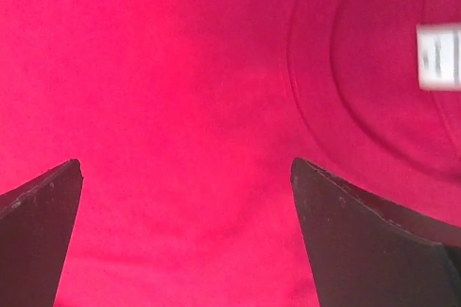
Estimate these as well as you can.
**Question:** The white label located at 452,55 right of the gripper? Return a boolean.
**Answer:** true

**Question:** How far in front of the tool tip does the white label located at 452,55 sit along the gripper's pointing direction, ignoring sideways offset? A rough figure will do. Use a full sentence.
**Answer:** The gripper's remaining advance to be level with the white label located at 452,55 is 2 inches.

